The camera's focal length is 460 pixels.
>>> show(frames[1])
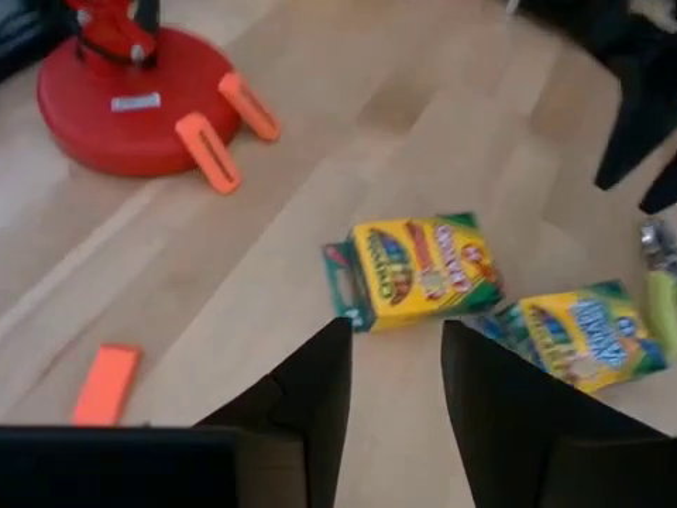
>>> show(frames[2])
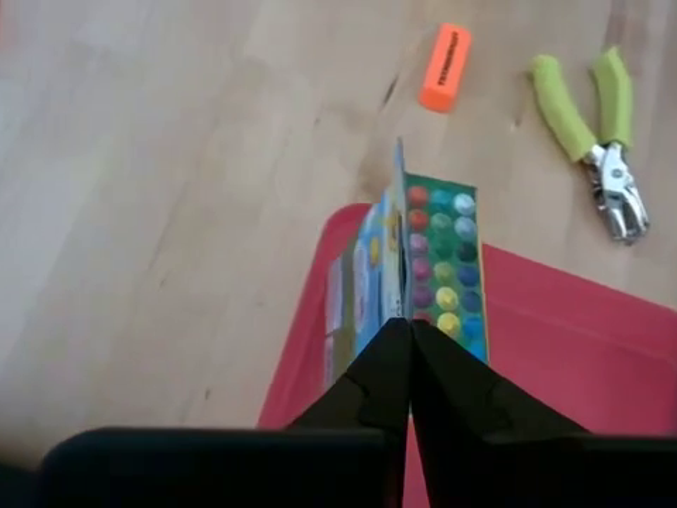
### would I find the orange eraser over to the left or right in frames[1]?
left

